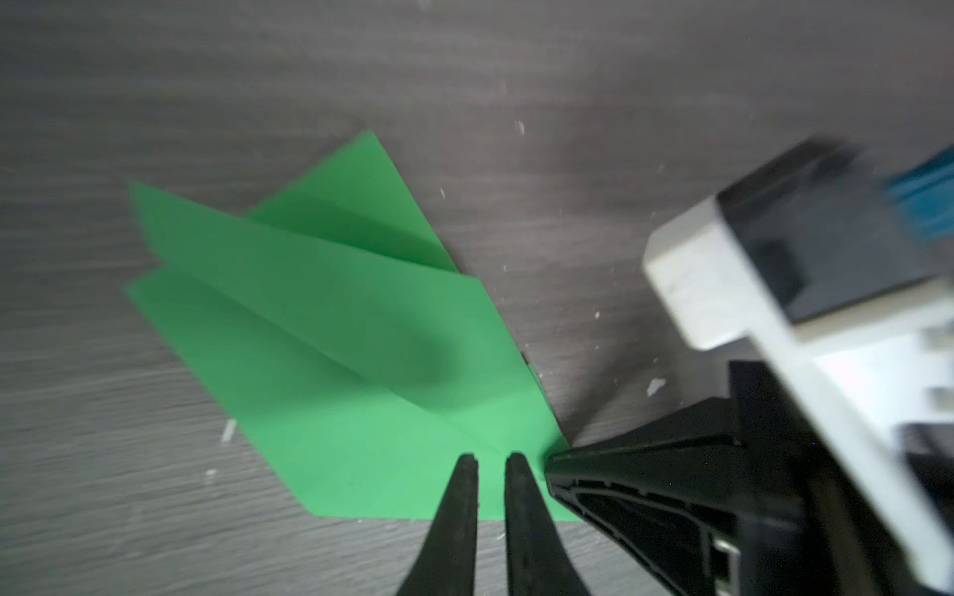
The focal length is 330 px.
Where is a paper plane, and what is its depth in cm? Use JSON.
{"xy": [336, 335], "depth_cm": 12.7}
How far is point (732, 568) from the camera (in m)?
0.105
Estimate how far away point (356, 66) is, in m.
0.117
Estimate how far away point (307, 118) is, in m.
0.116
